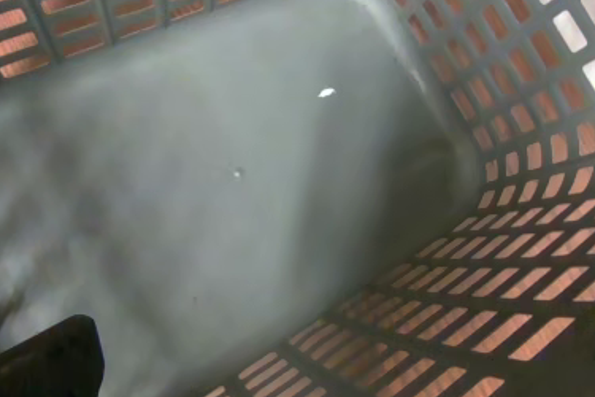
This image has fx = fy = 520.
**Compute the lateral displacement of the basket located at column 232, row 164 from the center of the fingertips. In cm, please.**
left by 7.8 centimeters

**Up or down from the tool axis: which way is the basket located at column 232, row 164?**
down

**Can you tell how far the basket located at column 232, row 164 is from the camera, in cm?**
about 35.4 centimeters

